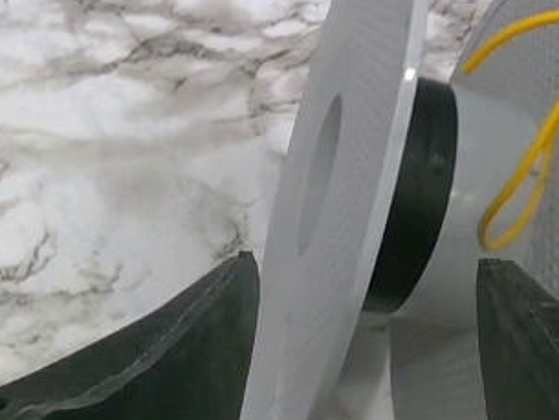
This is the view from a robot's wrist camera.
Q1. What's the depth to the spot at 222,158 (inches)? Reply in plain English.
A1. The camera is separated from the spot at 222,158 by 13.6 inches.

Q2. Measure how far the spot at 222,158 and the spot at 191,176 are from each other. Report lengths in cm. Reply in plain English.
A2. Measured in 3D, the distance from the spot at 222,158 to the spot at 191,176 is 1.7 centimeters.

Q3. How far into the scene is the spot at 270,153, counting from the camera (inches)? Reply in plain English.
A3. In camera coordinates, the spot at 270,153 has a depth of 13.8 inches.

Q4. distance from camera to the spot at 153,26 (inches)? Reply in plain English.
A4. The camera sees the spot at 153,26 at a depth of 14.3 inches.

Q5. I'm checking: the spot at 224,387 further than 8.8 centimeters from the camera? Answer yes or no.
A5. yes

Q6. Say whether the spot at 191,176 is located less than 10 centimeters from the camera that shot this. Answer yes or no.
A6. no

